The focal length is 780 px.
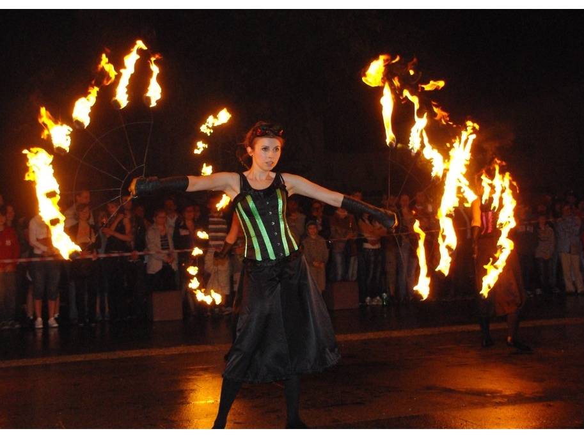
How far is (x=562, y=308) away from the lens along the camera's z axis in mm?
11966

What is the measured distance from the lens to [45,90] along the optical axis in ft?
48.6

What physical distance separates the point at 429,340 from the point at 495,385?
108 inches

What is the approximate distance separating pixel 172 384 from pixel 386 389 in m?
1.84

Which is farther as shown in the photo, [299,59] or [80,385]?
[299,59]

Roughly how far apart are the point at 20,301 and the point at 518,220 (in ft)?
27.2

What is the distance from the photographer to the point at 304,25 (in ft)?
48.6

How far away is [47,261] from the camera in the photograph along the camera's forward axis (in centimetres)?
1155

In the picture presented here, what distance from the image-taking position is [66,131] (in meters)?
7.83

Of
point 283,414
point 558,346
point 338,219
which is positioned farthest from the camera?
point 338,219

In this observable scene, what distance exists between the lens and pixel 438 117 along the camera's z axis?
871 centimetres

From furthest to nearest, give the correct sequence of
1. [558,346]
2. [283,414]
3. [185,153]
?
[185,153], [558,346], [283,414]

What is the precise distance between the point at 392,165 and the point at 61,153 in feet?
55.5

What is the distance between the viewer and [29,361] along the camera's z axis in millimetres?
8410

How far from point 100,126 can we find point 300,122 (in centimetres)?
407

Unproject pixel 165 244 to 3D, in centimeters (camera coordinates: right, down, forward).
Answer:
(-201, 41, 1247)

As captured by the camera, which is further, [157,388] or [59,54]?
[59,54]

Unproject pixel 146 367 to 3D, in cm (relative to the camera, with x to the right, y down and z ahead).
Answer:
(-146, 148, 782)

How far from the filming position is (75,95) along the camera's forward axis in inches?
579

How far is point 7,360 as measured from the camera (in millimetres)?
8487

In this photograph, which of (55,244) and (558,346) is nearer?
(55,244)

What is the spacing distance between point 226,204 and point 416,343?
123 inches

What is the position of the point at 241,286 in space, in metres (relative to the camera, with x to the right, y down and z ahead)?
(-0.34, 0.46, 5.35)
